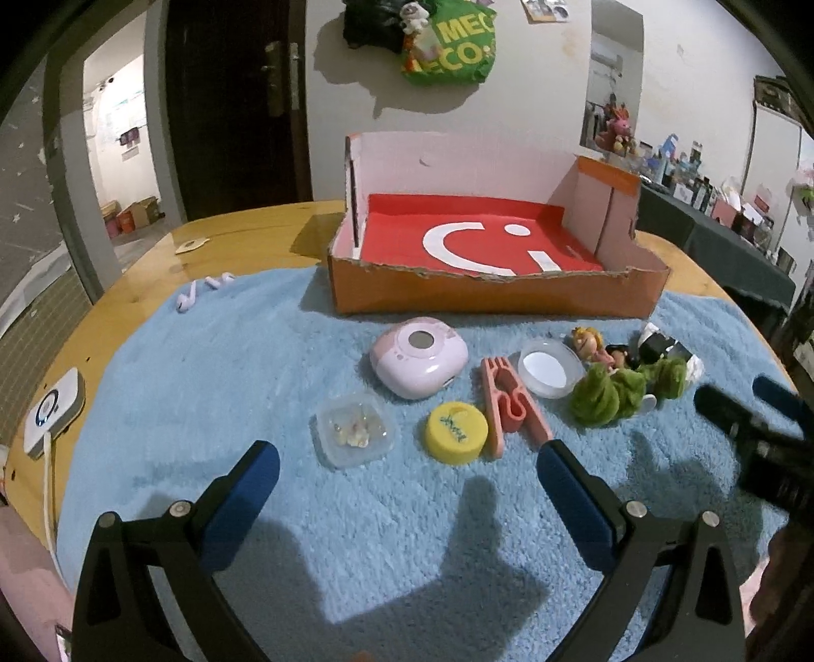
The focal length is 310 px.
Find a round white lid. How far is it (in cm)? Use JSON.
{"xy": [550, 375], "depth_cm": 16.3}
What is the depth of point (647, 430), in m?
0.137
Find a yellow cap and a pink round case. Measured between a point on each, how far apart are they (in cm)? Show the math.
Yellow cap: at (457, 433), depth ≈ 13.2 cm
Pink round case: at (417, 363), depth ≈ 14.9 cm
Offset across the image ≈ 3.4 cm
Depth offset = 14.9 - 13.2 = 1.7 cm
Distance = √(offset across the image² + depth offset²) = √(3.4² + 1.7²) = 3.8 cm
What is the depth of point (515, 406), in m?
0.142
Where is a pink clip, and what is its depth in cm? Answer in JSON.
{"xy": [509, 408], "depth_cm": 14.0}
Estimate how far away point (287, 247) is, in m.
0.326
